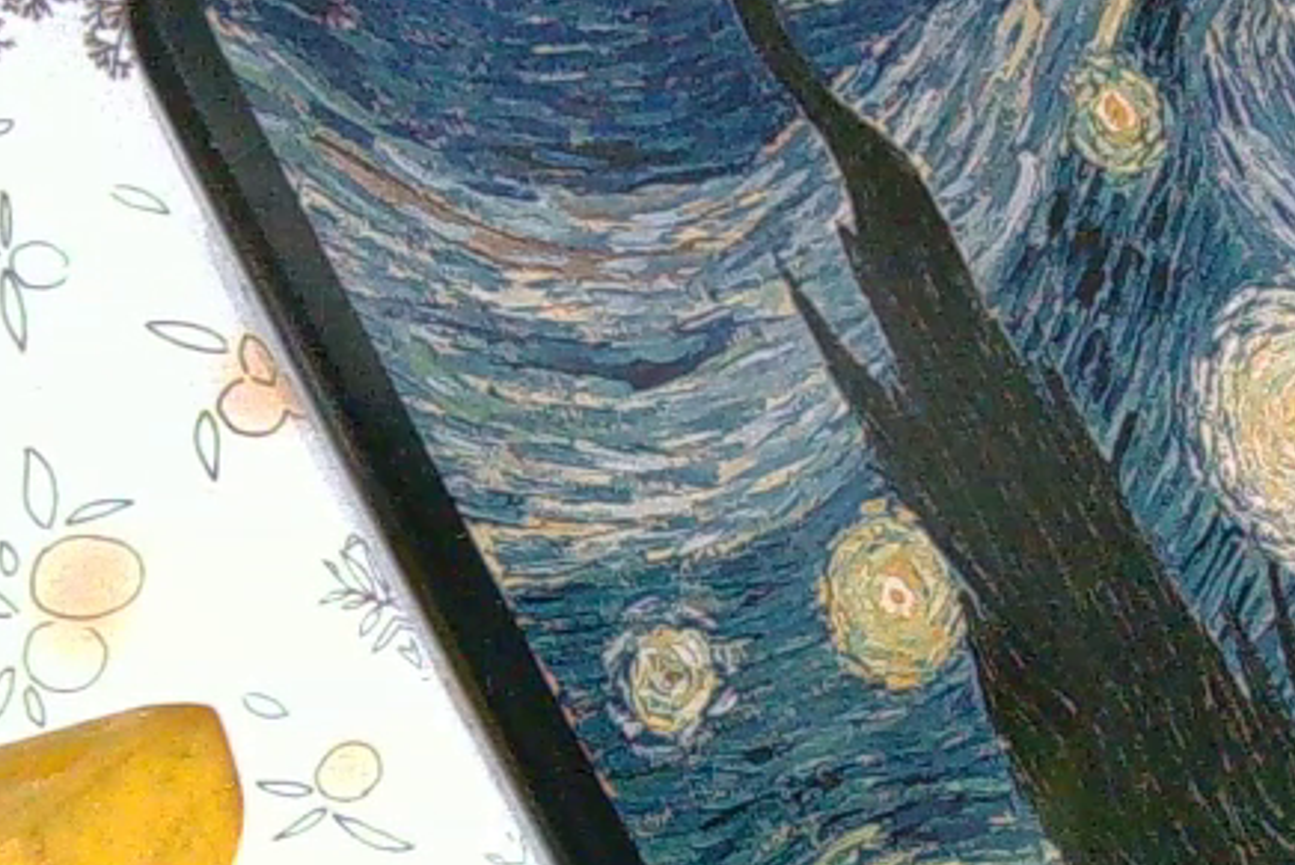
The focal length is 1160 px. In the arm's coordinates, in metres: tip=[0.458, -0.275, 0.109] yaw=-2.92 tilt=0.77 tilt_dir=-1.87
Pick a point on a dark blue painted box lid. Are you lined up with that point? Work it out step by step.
Dark blue painted box lid: at (1064, 206)
Spot straight below the gripper: (776, 745)
Gap right in the image ≈ 0.032 m
Gap up in the image ≈ 0.050 m
Image right, in the arm's axes = (cos(yaw), sin(yaw)) = (cos(-2.92), sin(-2.92)) = (-0.976, -0.220)
Image up, in the arm's axes = (-sin(yaw), cos(yaw)) = (0.220, -0.976)
Move = gap right × image right + gap up × image up = 0.032 × (-0.976, -0.220) + 0.050 × (0.220, -0.976) = (-0.020, -0.056) m
Goal = tip + move = (0.458, -0.275) + (-0.020, -0.056) = (0.438, -0.331) m
Distance to move = √((-0.020)² + (-0.056)²) = 0.059 m
Lined up (within 0.02 m)? 0.059 ≥ 0.02, so no
